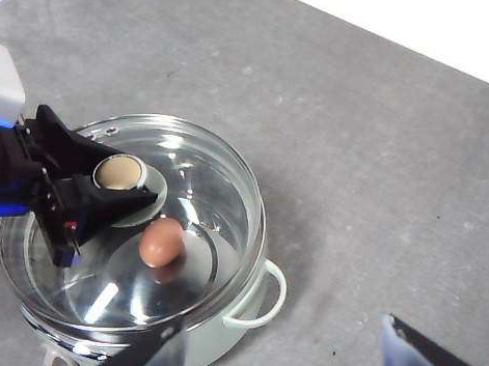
[request] Compute the lateral displacement of the lid from the center of the fingertips.
[reply] left: 8.6 centimeters
[request] Find: distance between gripper tips and the egg at (x=161, y=242).
[reply] 37.5 centimeters
[request] How much farther forward along the tool axis is the lid than the fingertips?
[reply] 37.7 centimeters
